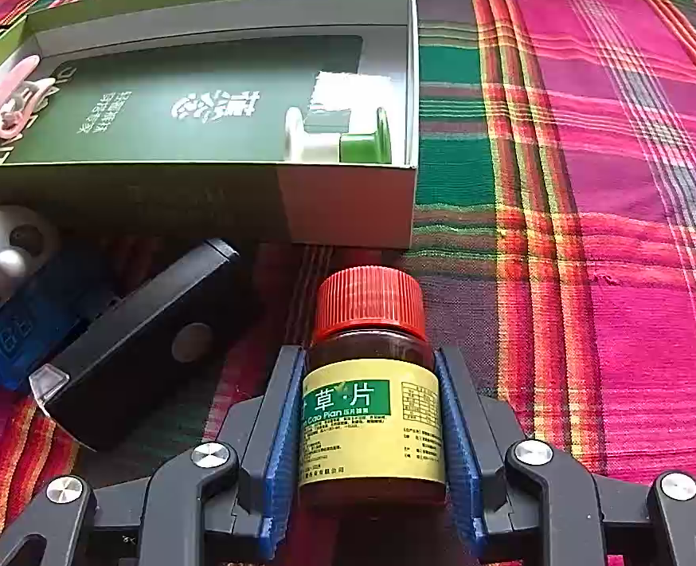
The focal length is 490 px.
1. Does the photo show a green-and-white spool?
Yes.
2. Where in the image do you see a brown medicine bottle, and how far from the camera (in cm)?
x=373, y=421, 9.4 cm
3. Work out how far the black case @ x=154, y=341 is from the spot at pixel x=115, y=300. (in cm)
3.4
